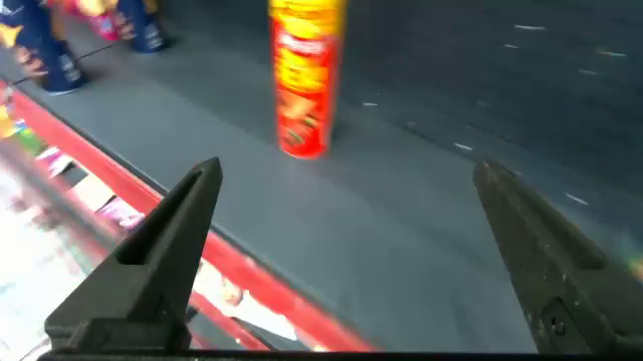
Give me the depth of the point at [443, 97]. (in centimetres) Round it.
approximately 43 centimetres
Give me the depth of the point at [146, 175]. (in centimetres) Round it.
approximately 40 centimetres
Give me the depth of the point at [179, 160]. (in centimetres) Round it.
approximately 41 centimetres
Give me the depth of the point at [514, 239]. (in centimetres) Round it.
approximately 10 centimetres
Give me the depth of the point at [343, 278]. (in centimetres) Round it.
approximately 33 centimetres
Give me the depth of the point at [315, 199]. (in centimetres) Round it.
approximately 39 centimetres
